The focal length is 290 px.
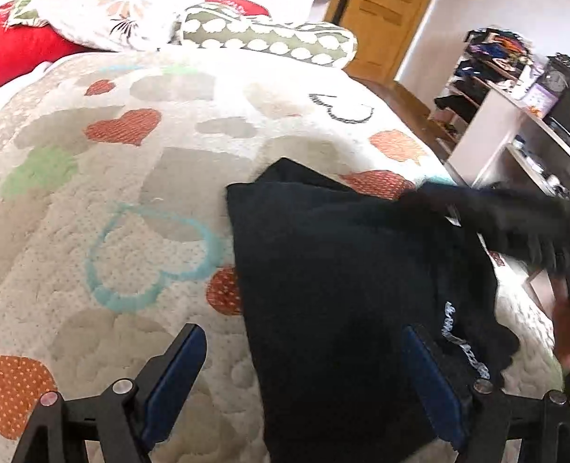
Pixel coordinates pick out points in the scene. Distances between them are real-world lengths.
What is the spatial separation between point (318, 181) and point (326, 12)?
2823 mm

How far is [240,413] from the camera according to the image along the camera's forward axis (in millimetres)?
129

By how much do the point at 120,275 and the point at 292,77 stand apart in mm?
468

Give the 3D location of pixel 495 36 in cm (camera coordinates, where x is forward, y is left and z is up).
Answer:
(122.8, -137.8, 136.2)

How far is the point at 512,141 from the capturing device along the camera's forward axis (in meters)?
1.13

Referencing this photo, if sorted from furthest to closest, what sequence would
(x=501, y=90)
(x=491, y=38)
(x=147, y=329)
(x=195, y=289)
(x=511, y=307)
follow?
1. (x=491, y=38)
2. (x=501, y=90)
3. (x=511, y=307)
4. (x=195, y=289)
5. (x=147, y=329)

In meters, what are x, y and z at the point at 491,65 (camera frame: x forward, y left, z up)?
(1.348, -1.367, 1.169)

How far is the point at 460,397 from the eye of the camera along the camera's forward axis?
5.9 cm

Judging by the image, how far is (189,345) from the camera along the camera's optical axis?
0.313 feet

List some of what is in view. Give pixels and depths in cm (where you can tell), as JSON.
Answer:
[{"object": "folded black pants", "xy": [346, 317]}, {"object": "heart-patterned bed", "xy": [83, 232], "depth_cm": 17.6}]

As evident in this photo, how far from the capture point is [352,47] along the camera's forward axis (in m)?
0.58

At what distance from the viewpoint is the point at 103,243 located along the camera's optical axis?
17.6 centimetres

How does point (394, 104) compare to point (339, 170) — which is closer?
point (339, 170)

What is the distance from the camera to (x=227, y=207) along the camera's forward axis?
21.5 cm

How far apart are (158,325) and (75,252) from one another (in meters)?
0.09

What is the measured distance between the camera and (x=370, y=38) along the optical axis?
2345 millimetres

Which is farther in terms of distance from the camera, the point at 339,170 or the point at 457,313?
the point at 339,170

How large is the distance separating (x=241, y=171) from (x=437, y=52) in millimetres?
2982
